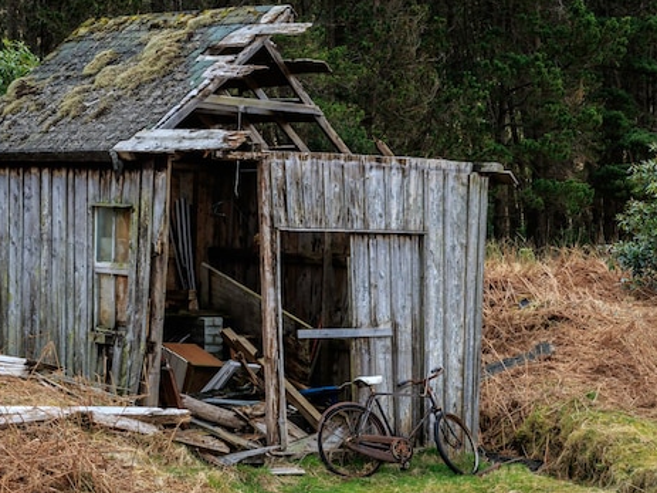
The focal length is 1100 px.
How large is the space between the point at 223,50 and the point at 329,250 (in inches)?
102

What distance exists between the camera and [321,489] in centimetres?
997

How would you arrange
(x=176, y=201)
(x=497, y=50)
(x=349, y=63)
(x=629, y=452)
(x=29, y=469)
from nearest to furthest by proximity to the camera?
1. (x=29, y=469)
2. (x=629, y=452)
3. (x=176, y=201)
4. (x=349, y=63)
5. (x=497, y=50)

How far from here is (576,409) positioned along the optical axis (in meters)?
12.5

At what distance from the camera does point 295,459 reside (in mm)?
10663

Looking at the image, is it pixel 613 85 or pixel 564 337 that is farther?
pixel 613 85

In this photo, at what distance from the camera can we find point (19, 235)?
40.2ft

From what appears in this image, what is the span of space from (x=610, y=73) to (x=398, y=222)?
66.7 feet

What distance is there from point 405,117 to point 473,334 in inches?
480

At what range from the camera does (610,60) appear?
27855 mm

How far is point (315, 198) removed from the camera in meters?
10.9

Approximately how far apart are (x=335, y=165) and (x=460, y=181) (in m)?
1.61

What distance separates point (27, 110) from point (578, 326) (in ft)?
25.6

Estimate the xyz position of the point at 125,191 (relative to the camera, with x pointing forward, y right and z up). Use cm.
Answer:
(1094, -202, 55)

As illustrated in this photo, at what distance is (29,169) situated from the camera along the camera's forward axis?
12.1 metres

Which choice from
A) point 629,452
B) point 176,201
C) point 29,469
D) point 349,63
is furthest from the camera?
point 349,63

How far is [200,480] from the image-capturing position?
9.12 m

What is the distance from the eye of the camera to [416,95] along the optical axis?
928 inches

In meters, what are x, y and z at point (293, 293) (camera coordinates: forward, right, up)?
(13.17, -0.43, -0.56)

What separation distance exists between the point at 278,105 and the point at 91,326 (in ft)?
10.6

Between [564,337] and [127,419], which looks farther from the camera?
[564,337]

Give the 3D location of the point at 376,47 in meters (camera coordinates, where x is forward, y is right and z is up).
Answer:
(23.61, 1.04, 4.28)

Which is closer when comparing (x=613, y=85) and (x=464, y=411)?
(x=464, y=411)
